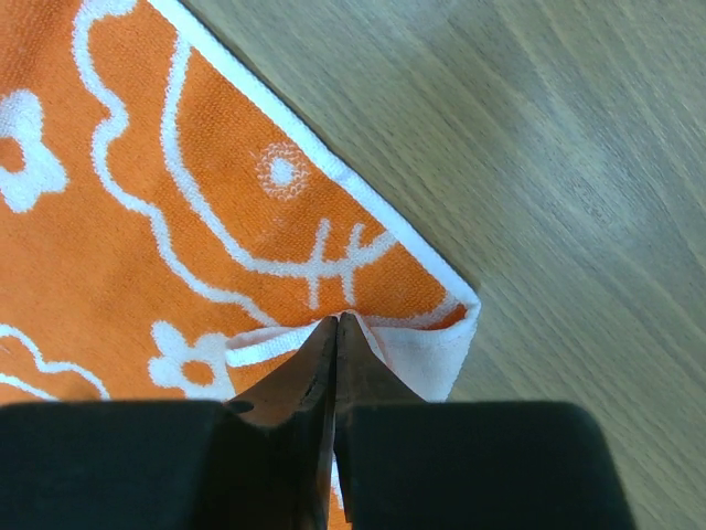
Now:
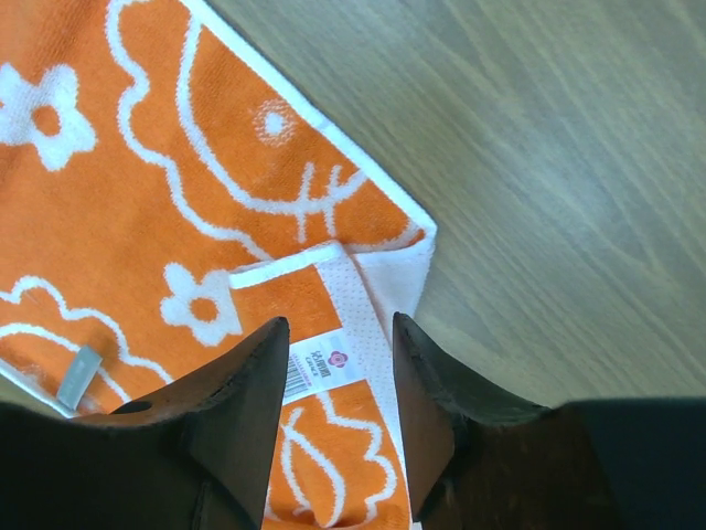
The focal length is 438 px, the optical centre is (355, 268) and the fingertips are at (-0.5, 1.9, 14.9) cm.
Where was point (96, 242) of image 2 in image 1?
[72, 293]
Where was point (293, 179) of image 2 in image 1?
[305, 238]
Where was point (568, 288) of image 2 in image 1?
[638, 377]
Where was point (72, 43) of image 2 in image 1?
[32, 65]
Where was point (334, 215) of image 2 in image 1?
[354, 282]
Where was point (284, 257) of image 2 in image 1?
[291, 327]
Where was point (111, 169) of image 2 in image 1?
[87, 214]
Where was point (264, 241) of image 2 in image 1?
[268, 304]
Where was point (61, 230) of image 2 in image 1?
[32, 277]
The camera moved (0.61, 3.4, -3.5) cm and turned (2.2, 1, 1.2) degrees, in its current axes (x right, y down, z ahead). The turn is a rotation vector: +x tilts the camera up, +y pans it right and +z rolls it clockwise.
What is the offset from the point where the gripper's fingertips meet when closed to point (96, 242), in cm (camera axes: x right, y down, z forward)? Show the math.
In image 1: (72, 293)
Lens distortion: small
Corrected for the turn = (72, 293) rotated by (-2.2, -1, -1.2) degrees = (61, 316)
Shift in y = 316 - 242 = 74 px
Pixels from centre = 316 - 268 = 48 px
Depth = (focal length · move down - pixels from centre · move ahead) / shift = (438 · 3.4 - 48 · (-3.5)) / 74 = (1489.2 - (-168)) / 74 = 1657.2 / 74 = 22.4 cm
Right of the camera ≈ -13.4 cm
Down from the camera ≈ -1.3 cm
From the fingertips = (right, down, depth) - fingertips = (-13.4, -1.3, 22.4) - (-0.5, 1.9, 14.9) = (-12.9, -3.2, 7.5) cm
Between the fingers? no
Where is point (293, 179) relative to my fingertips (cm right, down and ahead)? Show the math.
In image 1: (305, 238)
Lens distortion: small
Corrected for the turn = (305, 238) rotated by (-2.2, -1, -1.2) degrees = (297, 256)
Shift in y = 256 - 179 = 77 px
Pixels from centre = 256 - 268 = -12 px
Depth = (focal length · move down - pixels from centre · move ahead) / shift = (438 · 3.4 - (-12) · (-3.5)) / 77 = (1489.2 - 42) / 77 = 1447.2 / 77 = 18.8 cm
Right of the camera = (x - centre x) · depth / focal length = (293 - 355) · 18.8 / 438 = -2.7 cm
Down from the camera = (y - centre y) · depth / focal length = (179 - 268) · 18.8 / 438 = -3.8 cm
From the fingertips = (right, down, depth) - fingertips = (-2.7, -3.8, 18.8) - (-0.5, 1.9, 14.9) = (-2.2, -5.7, 3.9) cm
Between the fingers? no
